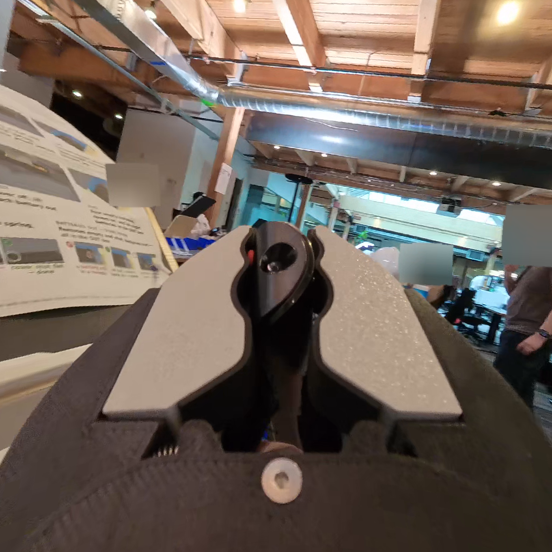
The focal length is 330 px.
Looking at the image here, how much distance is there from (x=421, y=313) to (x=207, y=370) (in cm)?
5.4

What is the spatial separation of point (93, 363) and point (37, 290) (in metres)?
0.232

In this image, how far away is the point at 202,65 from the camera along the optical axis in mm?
4534

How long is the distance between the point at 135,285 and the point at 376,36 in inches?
166.21

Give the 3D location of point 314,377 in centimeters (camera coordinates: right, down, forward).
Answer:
(0.9, 2.3, 7.5)

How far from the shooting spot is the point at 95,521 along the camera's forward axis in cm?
4.8

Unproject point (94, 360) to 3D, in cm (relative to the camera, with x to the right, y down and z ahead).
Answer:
(-4.0, 1.8, 7.4)

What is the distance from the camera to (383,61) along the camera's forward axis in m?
3.774

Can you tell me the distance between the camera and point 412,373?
7.0 centimetres

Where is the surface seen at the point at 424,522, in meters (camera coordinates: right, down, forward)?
(0.020, 0.034, 0.046)

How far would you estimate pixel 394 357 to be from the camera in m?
0.073

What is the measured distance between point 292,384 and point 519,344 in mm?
2304

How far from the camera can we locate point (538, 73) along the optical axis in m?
3.301

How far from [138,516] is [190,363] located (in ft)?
0.094

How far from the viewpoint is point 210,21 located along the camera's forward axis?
12.011 ft

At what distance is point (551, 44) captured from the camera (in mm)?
2901

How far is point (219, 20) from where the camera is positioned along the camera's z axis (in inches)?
150.42

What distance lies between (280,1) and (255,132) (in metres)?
2.161
